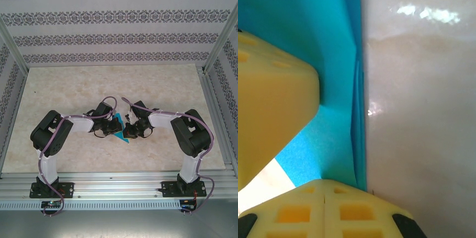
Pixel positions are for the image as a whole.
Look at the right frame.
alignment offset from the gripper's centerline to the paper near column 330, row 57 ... 0.0 in to the right, 2.3 in up
